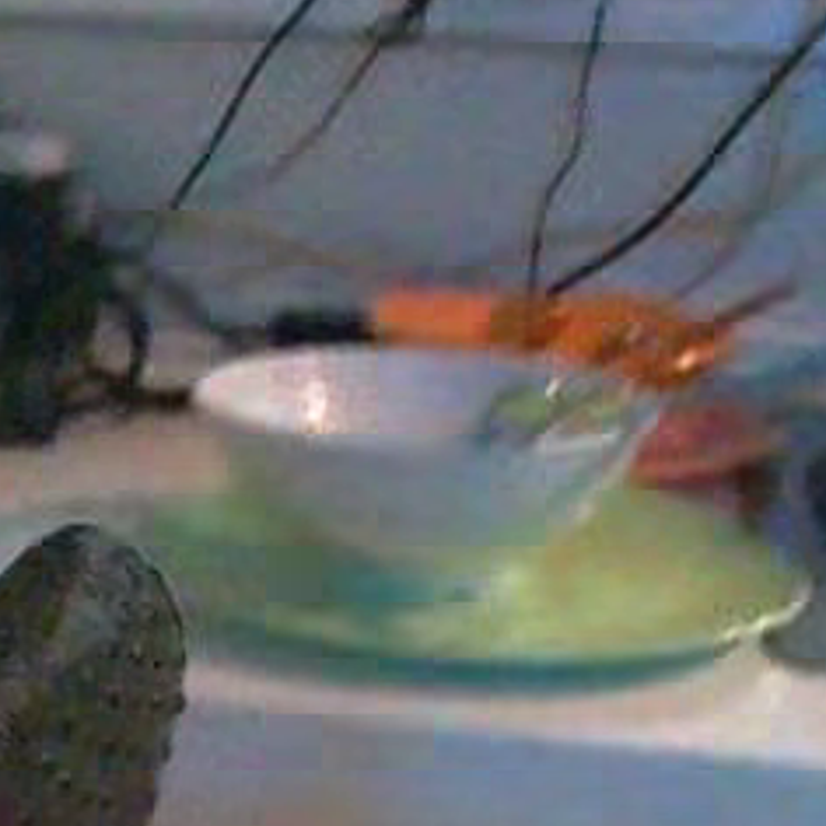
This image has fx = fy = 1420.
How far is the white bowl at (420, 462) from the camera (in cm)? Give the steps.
Physical size ≈ 13.1 cm
Opposite edges: (224, 449), (619, 477)
Apparent size = sqrt((619 - 224)^2 + (477 - 449)^2) = 396 px
Distance = focal length * physical size / apparent size = 1420 * 13.1 / 396 = 47.0 cm
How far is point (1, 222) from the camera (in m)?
0.832
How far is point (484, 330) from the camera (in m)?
0.779
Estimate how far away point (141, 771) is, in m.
0.092
